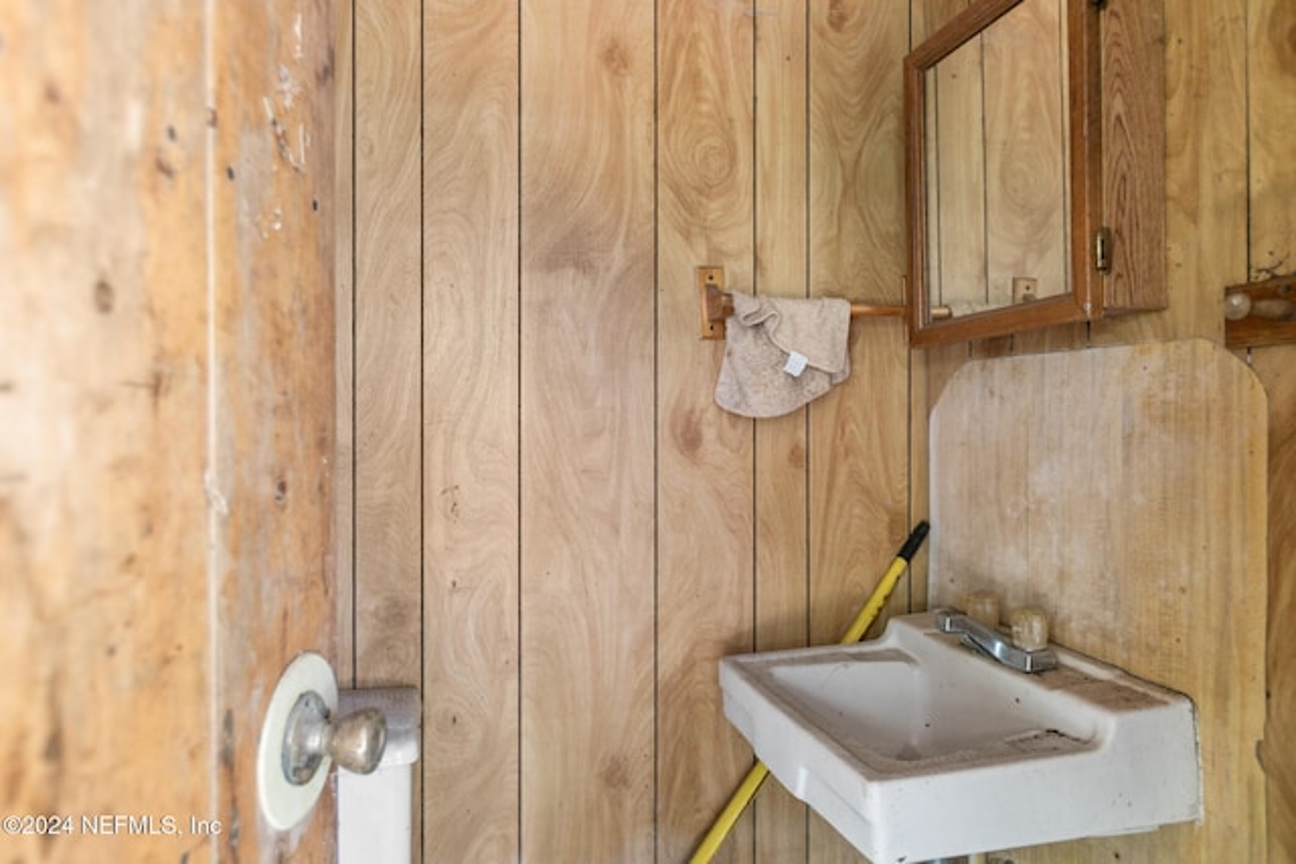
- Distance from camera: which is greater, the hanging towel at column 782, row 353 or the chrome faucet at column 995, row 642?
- The hanging towel.
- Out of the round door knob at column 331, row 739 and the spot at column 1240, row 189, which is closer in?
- The round door knob at column 331, row 739.
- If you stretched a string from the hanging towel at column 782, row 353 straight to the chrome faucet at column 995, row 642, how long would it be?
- Roughly 43.7 cm.
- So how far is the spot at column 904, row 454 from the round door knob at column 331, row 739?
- Roughly 86.8 cm.
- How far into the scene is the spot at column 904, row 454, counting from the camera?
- Roughly 113.4 cm.
